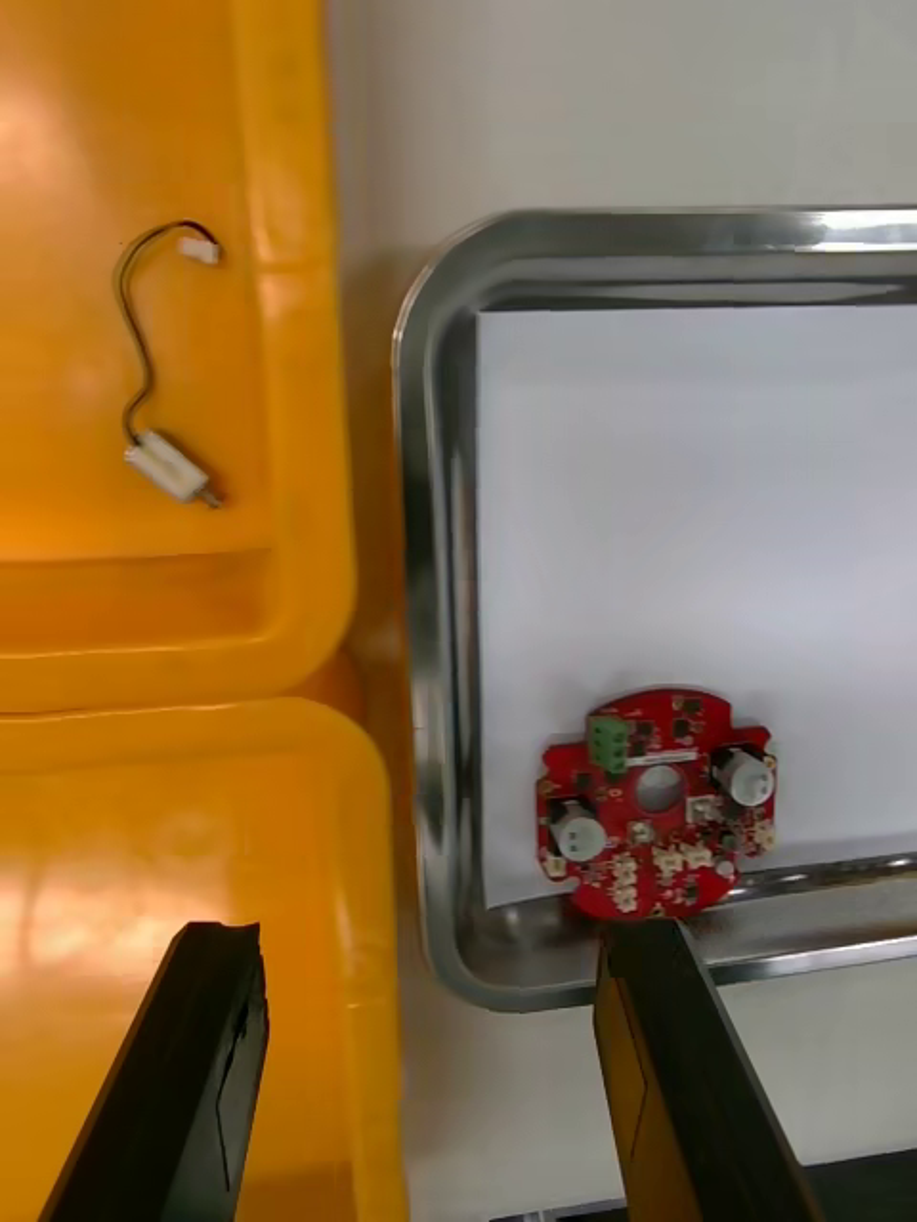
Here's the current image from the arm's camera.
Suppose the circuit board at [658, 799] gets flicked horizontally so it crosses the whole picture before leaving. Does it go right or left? Left.
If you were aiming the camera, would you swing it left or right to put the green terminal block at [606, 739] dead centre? Right.
